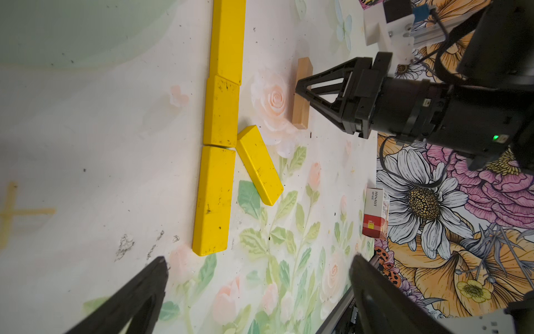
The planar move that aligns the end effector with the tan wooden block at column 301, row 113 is 6 cm right and 3 cm up.
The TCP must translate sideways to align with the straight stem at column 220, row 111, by 4 cm left.
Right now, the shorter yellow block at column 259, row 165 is 12 cm from the gripper tips.
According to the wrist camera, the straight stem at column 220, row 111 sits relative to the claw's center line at 5 cm up.
